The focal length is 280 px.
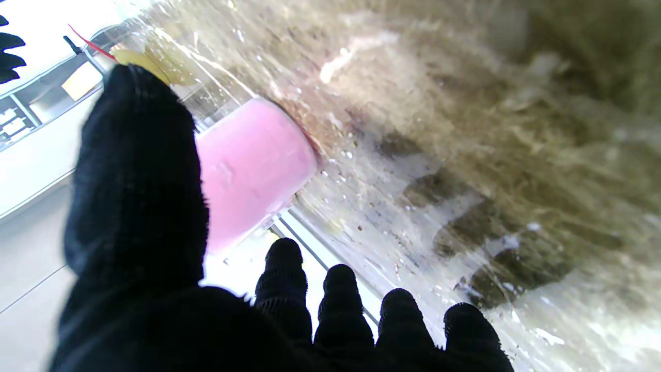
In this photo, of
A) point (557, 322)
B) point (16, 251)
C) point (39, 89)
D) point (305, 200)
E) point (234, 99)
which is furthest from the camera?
point (39, 89)

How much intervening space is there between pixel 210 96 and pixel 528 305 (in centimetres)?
29.9

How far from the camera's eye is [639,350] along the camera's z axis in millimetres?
80

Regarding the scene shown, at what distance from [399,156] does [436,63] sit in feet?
0.14

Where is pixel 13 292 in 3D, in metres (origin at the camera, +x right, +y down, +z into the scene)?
(-0.736, 0.233, 0.630)

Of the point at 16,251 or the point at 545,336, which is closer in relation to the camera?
the point at 545,336

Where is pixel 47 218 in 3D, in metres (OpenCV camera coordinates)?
(-0.709, 0.069, 0.686)

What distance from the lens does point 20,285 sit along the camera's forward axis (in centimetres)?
63.6

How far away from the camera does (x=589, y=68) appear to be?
4.2 centimetres

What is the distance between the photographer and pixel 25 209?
682 mm

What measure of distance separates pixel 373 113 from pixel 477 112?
37 millimetres

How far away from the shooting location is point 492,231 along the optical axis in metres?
0.09

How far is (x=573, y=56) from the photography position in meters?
0.04

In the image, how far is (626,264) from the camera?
63 millimetres

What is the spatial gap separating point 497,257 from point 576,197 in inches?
1.85

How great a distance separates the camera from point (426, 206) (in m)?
0.11

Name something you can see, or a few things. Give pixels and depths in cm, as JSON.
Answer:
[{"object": "pink measuring cup", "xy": [251, 165], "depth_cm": 14.8}]
